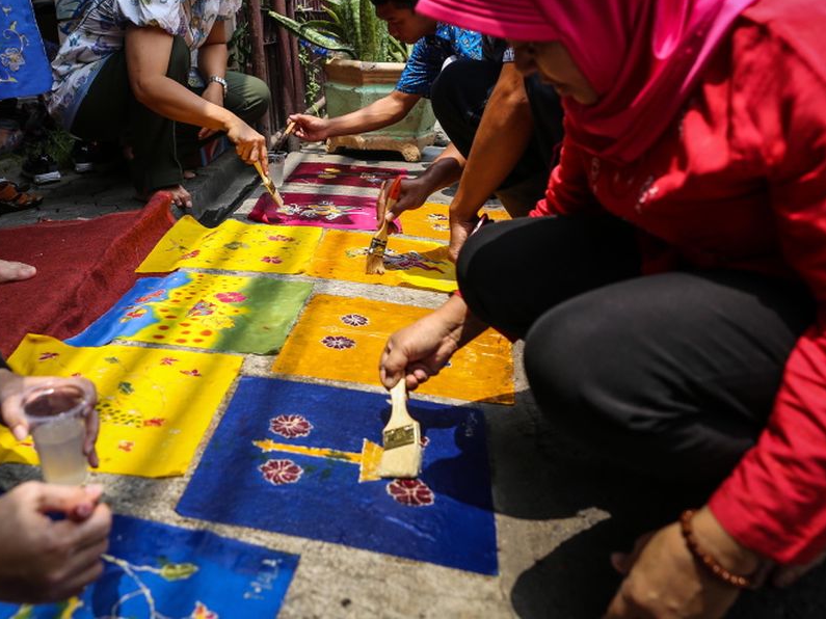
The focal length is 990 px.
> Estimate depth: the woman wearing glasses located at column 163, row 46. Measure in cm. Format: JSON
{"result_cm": 304.4}
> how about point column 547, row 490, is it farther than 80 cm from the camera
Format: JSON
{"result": true}
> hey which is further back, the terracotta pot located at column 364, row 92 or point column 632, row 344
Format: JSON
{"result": "terracotta pot located at column 364, row 92"}
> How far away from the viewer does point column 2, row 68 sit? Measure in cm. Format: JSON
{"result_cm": 262.3}
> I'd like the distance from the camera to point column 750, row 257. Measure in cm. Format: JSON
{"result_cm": 162.9}
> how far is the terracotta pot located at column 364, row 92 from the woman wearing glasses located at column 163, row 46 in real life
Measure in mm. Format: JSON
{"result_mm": 1219}
